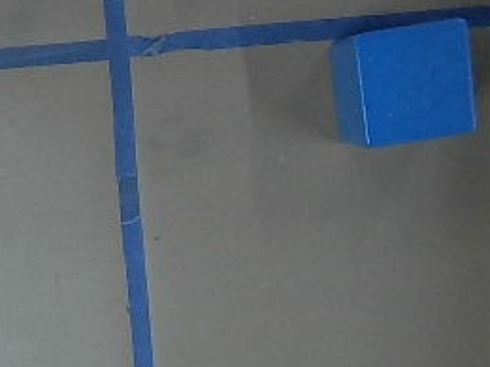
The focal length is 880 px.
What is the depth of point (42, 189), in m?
0.437
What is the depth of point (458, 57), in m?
0.378
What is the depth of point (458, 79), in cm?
37.9
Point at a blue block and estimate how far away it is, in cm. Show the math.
Position in the image: (400, 78)
Edge pixels: (336, 95), (472, 74)
Size in the image = √((472 - 336)² + (95 - 74)²) = 138 px
Physical size ≈ 6.0 cm
Distance from the camera = focal length × physical size / size in the image = 880 × 6.0 / 138 = 38.3 cm
